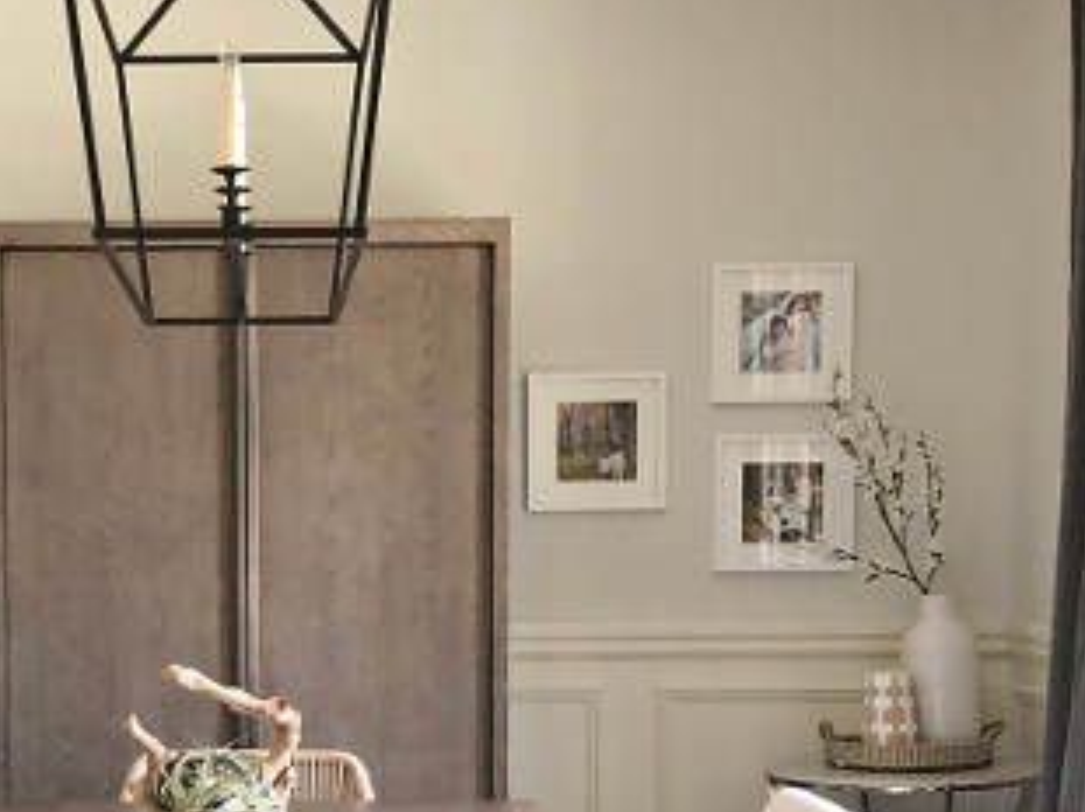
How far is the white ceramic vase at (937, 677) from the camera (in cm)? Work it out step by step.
Opposite edges: (936, 592), (945, 745)
True size ~ 34.2 cm
Apparent size = sqrt((945 - 936)**2 + (745 - 592)**2) = 153 px
Focal length ~ 2210 px
Depth = focal length * true size / apparent size = 2210 * 34.2 / 153 = 494.0 cm
